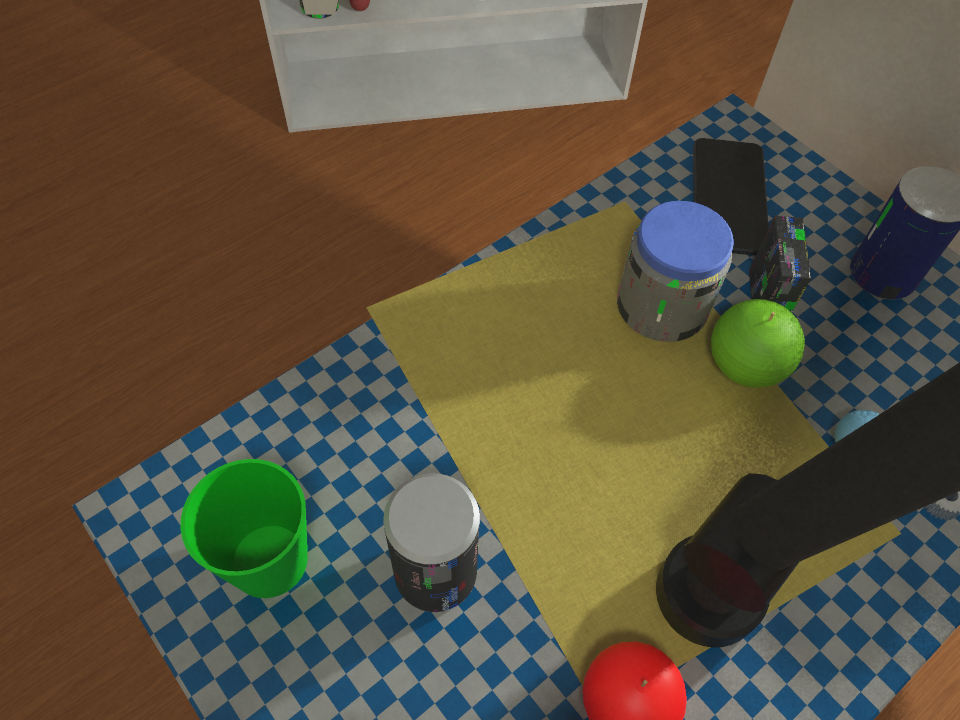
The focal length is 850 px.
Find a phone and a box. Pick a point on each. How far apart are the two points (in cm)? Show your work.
Phone: at (733, 188), depth ≈ 90.4 cm
Box: at (781, 263), depth ≈ 75.5 cm
Offset in the image plane ≈ 9.6 cm
Depth offset = 90.4 - 75.5 = 14.9 cm
Straight-line distance = sqrt(offset in the image plane^2 + depth offset^2) = sqrt(9.6^2 + 14.9^2) = 17.7 cm
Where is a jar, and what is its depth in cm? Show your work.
Location: (674, 270)
Edge pixels: (652, 338), (697, 203)
Size in the image = sqrt((697 - 652)^2 + (338 - 203)^2) = 142 px
Real size ≈ 12.8 cm
Depth = focal length * real size / size in the image = 850 * 12.8 / 142 = 76.6 cm
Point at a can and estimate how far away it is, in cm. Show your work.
Location: (433, 541)
Edge pixels: (387, 542), (477, 542)
Size in the image = 477 - 387 = 90 px
Real size ≈ 6.1 cm
Depth = focal length * real size / size in the image = 850 * 6.1 / 90 = 57.6 cm
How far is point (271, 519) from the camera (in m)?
0.69
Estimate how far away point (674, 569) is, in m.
0.66
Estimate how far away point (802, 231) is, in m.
0.78
